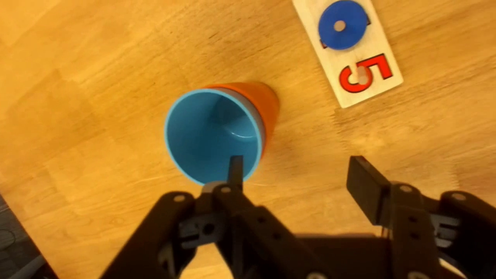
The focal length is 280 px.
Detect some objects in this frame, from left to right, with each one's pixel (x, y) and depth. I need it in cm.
- blue plastic cup: [204, 128], 26.6 cm
- orange plastic cup: [264, 99], 23.7 cm
- blue ring: [355, 18], 22.5 cm
- wooden number puzzle board: [373, 52], 23.9 cm

